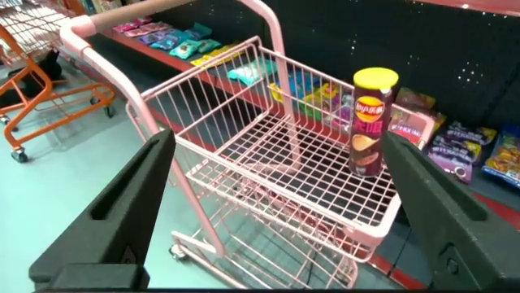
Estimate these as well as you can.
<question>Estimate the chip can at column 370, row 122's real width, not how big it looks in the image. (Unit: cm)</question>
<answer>About 6.0 cm, judging by the image.</answer>
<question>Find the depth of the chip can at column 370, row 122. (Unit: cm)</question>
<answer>Around 45.5 cm.</answer>
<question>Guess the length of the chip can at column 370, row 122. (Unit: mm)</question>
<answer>My estimate is 206 mm.</answer>
